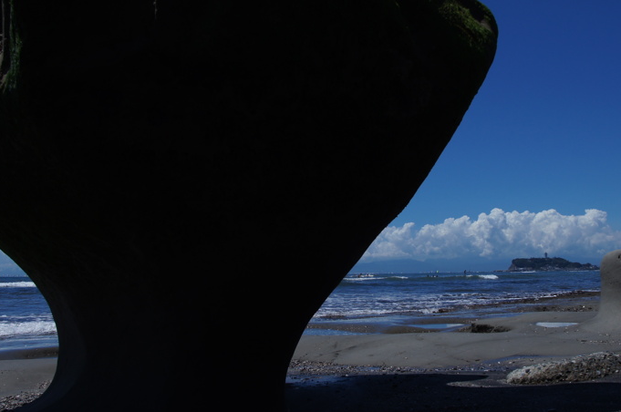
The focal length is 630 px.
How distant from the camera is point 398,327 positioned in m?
17.0

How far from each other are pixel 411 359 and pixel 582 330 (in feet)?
13.6

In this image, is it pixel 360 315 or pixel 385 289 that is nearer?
pixel 360 315

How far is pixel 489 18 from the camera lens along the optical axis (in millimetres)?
4978

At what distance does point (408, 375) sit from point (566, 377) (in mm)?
1934

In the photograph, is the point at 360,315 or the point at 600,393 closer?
the point at 600,393

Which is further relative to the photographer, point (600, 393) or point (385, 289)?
point (385, 289)

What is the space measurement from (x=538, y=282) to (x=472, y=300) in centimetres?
2612

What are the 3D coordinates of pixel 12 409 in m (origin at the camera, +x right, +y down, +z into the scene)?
(-2.82, 1.94, 6.24)

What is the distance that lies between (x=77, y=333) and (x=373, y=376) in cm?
336

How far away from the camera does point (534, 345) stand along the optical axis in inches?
399

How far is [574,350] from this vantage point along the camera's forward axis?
31.9ft

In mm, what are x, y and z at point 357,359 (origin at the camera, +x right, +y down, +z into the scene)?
(783, 2539, 10394)

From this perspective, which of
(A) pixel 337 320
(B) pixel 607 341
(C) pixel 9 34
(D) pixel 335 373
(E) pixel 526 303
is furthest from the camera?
(E) pixel 526 303

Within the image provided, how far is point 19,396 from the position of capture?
7592 mm

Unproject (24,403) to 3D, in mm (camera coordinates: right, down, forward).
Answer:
(-2931, 2037, 6753)

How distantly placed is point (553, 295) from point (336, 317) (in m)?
14.9

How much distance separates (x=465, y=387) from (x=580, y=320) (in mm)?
10725

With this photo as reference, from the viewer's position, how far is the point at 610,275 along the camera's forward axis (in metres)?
12.3

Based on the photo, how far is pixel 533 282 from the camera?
52.7 metres

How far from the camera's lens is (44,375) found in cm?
942

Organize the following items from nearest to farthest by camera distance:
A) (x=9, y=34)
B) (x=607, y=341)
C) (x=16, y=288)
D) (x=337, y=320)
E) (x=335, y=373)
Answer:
(x=9, y=34) < (x=335, y=373) < (x=607, y=341) < (x=337, y=320) < (x=16, y=288)

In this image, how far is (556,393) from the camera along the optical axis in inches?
206
